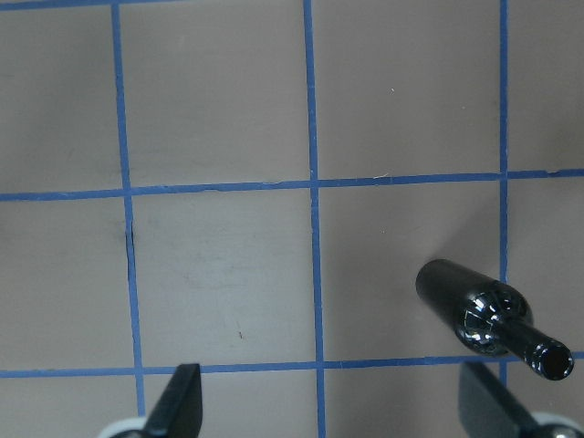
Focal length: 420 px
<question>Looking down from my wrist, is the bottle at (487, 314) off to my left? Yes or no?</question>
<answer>no</answer>
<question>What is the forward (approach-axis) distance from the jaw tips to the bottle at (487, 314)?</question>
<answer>Around 8.3 inches to go.</answer>
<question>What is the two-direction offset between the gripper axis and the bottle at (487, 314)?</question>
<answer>Move the gripper 6.3 inches right and 1.9 inches down.</answer>
